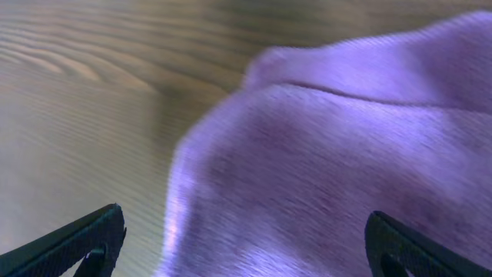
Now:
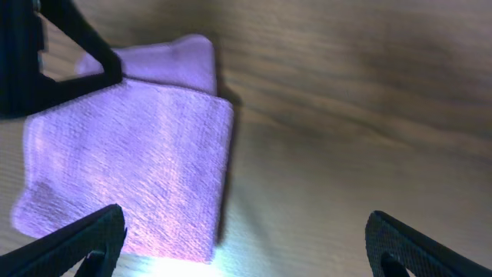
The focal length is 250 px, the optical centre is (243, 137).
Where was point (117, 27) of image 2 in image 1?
[296, 20]
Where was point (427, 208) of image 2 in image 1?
out of view
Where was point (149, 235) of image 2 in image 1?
out of view
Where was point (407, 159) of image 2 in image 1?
out of view
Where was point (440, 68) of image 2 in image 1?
out of view
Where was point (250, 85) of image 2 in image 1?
out of view
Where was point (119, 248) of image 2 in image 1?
on the gripper
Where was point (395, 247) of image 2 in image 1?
on the gripper
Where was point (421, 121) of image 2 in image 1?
out of view
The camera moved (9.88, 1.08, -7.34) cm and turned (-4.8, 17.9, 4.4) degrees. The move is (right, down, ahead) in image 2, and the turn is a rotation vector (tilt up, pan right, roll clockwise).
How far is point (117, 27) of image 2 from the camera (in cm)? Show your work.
In image 1: (296, 20)
Lens distortion: small
With the camera's turn undone = (296, 20) rotated by (4.8, -17.9, -4.4) degrees = (207, -6)
Disparity in x = 207 − 117 = 90 px
Pixels from centre = 207 − 243 = -36 px
Depth = (focal length × move right − pixels from centre × move ahead) ÷ disparity = (250 × 9.88 − (-36) × (-7.34)) ÷ 90 = (2470 − 264.24) ÷ 90 = 2205.76 ÷ 90 = 24.5 cm
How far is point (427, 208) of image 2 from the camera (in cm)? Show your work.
In image 1: out of view, so can't triangulate
Estimated depth ≈ 19.3 cm
